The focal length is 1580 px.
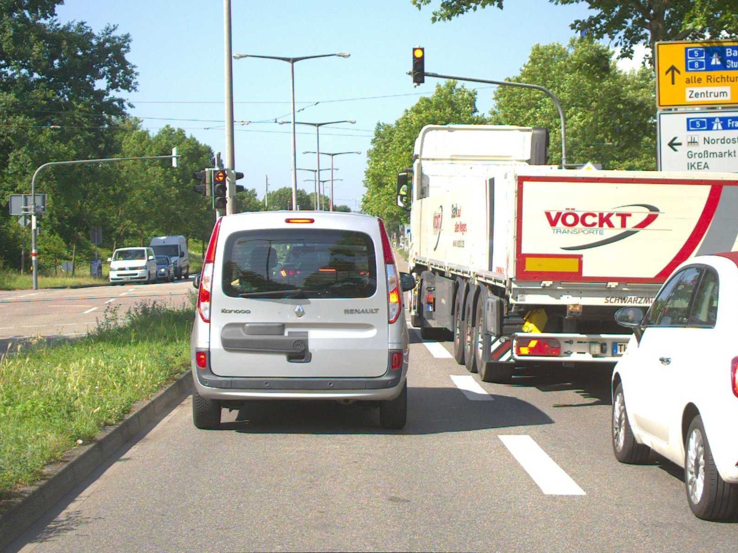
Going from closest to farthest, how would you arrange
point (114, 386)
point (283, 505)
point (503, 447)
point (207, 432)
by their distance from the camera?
point (283, 505), point (503, 447), point (207, 432), point (114, 386)

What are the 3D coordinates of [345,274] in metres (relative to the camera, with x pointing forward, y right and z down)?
(12.30, -0.18, -0.01)

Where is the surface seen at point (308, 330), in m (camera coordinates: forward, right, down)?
(12.30, -0.47, 0.41)

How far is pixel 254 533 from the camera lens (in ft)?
27.2

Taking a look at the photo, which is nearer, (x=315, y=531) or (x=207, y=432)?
(x=315, y=531)

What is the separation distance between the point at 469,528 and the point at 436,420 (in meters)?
5.54

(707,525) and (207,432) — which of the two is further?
(207,432)

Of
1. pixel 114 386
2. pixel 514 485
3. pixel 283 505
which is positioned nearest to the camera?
pixel 283 505

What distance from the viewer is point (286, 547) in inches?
312

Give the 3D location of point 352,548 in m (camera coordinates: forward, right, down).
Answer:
(7.91, -0.08, 1.35)

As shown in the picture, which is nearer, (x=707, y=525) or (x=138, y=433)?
(x=707, y=525)

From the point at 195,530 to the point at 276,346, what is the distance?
3.81 m

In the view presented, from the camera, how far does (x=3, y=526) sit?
778cm

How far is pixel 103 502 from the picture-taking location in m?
9.21

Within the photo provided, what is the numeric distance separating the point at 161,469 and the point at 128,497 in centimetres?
101

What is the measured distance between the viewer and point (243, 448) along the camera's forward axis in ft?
38.4

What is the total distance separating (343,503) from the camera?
9.17 metres

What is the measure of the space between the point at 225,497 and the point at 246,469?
1.19 metres

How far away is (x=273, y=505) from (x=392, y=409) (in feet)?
12.1

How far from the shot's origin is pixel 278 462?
1097cm

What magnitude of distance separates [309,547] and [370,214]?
5099 millimetres

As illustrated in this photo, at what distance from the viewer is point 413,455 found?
1148 centimetres

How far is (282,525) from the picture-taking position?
8545 millimetres
